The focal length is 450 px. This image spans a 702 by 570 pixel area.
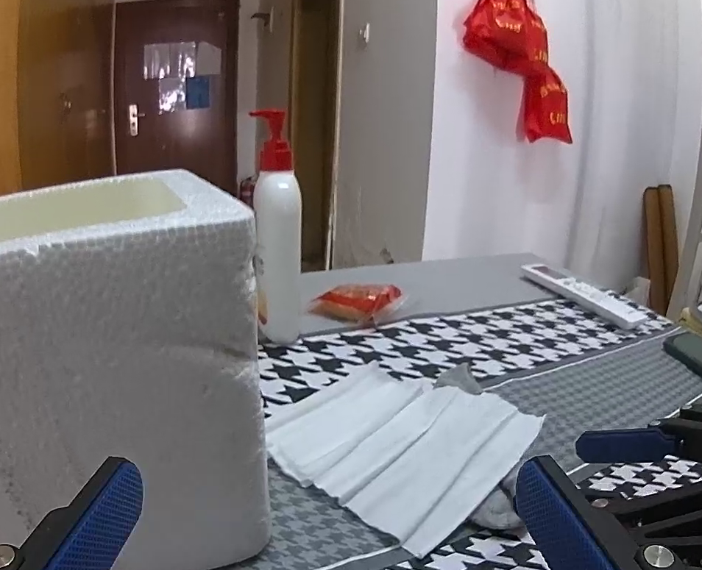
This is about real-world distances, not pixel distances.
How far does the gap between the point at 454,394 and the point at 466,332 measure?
0.155m

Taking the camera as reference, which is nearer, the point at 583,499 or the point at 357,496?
the point at 583,499

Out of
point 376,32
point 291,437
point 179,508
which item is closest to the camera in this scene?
point 179,508

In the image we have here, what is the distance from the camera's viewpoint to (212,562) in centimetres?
17.0

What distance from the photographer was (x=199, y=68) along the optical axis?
10.803 ft

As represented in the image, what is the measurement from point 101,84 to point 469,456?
10.856 feet

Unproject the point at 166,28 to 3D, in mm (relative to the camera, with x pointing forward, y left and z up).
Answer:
(3055, 1456, 2140)

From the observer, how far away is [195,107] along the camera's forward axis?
3.399 metres

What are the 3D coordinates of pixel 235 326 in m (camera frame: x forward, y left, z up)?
(0.142, 0.037, -0.013)

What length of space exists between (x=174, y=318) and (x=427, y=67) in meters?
1.455

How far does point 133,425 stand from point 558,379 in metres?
0.333

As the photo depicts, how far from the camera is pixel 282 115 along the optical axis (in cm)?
34.8

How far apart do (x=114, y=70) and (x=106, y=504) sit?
390.1cm

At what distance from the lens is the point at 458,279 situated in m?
0.573

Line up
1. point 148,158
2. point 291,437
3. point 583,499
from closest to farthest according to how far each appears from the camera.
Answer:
1. point 583,499
2. point 291,437
3. point 148,158

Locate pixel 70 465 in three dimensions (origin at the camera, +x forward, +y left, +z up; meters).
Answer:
(0.124, 0.096, -0.060)

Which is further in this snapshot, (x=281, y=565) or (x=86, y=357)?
(x=281, y=565)

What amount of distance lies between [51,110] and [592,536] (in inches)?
73.80

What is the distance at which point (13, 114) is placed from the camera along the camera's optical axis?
3.153ft

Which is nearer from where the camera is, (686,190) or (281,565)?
(281,565)

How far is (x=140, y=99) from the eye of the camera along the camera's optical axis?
318.8cm

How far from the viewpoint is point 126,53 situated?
9.847ft

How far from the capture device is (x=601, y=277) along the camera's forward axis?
1.980 m
